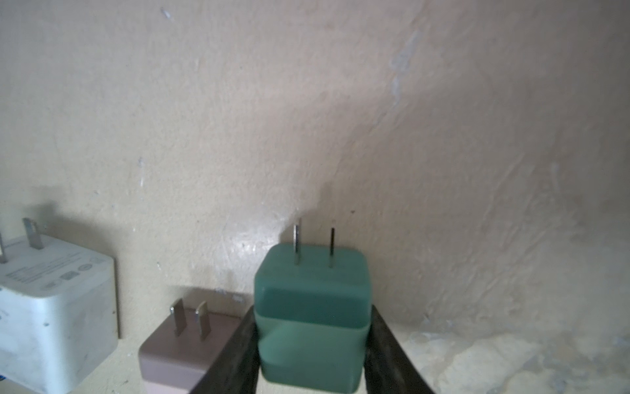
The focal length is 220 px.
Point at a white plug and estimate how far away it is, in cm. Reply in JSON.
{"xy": [51, 317], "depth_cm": 9.6}
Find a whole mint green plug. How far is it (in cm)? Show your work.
Location: (312, 340)
Opposite edges: (254, 302), (370, 314)
Size in the image = sqrt((370 - 254)^2 + (314 - 302)^2) = 117 px
Physical size: about 3.8 cm
Distance = focal length * physical size / size in the image = 220 * 3.8 / 117 = 7.1 cm
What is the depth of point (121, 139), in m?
0.103
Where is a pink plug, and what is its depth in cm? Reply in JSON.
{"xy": [177, 355], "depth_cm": 9.7}
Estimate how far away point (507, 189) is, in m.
0.082
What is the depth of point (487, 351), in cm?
9.9
